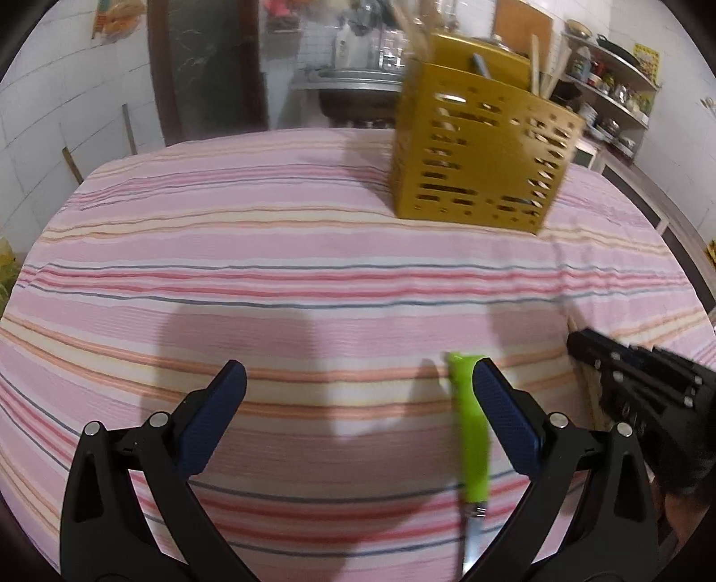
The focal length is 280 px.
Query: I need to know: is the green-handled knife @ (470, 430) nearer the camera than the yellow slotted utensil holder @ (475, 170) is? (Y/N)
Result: Y
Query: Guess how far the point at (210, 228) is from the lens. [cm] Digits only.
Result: 19.8
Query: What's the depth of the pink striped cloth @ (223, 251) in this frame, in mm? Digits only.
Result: 184
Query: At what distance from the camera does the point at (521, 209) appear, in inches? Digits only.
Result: 8.4
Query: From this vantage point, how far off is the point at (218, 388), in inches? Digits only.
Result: 3.3
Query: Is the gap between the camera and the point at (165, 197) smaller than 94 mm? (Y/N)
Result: N
